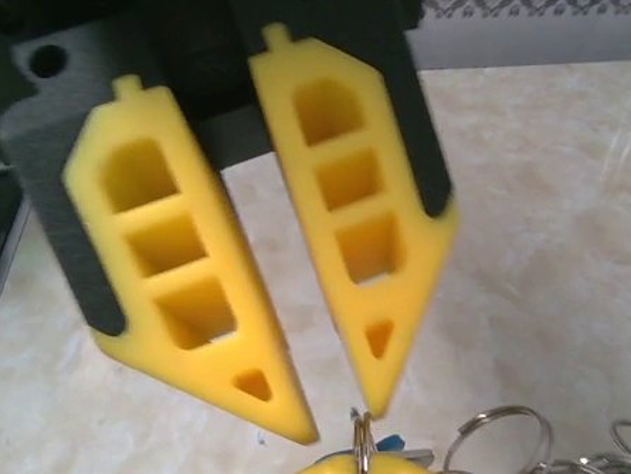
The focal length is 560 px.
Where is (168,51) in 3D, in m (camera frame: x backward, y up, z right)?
(-0.112, 0.035, -0.028)

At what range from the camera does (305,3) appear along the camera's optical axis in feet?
0.306

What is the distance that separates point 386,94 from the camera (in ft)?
0.306

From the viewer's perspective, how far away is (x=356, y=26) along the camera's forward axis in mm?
93

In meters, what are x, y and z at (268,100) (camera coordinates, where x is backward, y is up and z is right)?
(-0.092, 0.022, -0.007)

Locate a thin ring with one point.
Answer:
(362, 447)

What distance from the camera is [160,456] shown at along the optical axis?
316 mm

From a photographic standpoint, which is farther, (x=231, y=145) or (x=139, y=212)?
(x=231, y=145)

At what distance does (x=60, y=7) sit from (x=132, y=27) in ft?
0.041

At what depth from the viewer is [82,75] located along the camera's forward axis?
94 mm

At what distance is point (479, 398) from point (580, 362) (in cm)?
7.7

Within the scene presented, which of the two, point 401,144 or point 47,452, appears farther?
point 47,452

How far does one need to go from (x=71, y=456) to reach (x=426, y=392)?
21.0 cm

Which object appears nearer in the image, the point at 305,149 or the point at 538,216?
the point at 305,149

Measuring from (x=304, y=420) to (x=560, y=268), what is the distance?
1.242 feet

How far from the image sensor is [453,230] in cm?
9.4

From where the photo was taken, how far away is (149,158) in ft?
0.314

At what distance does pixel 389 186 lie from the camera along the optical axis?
9.3 centimetres
